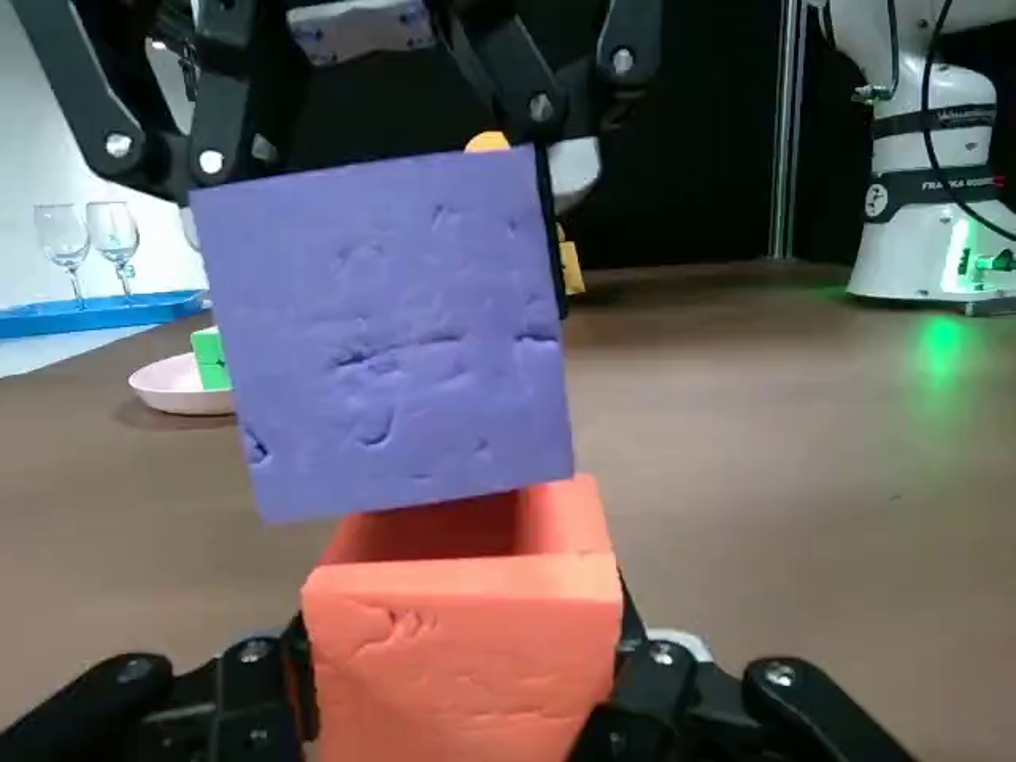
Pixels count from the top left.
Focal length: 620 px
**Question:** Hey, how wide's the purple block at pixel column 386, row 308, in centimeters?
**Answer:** 5 centimetres

